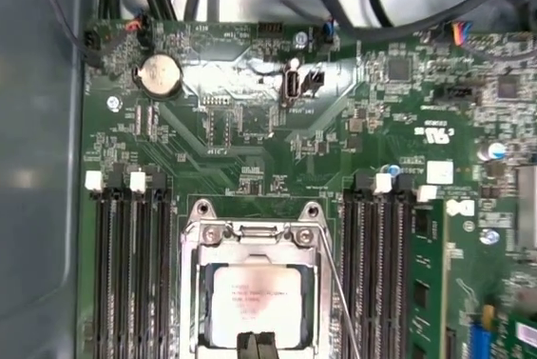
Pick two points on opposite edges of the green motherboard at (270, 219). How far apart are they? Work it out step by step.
Physical size ≈ 22.7 cm
Edge pixels: (80, 215), (516, 225)
Size in pixels = √((516 - 80)² + (225 - 215)²) = 436 px
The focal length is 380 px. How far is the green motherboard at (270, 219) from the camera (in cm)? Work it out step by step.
Distance from the camera = focal length · physical size / size in pixels = 380 · 22.7 / 436 = 19.8 cm
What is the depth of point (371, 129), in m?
0.196
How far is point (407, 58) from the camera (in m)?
0.197
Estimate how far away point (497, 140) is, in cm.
19.7
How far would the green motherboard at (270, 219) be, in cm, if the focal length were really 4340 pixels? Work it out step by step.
Distance from the camera = focal length · physical size / size in pixels = 4340 · 22.7 / 436 = 226.0 cm
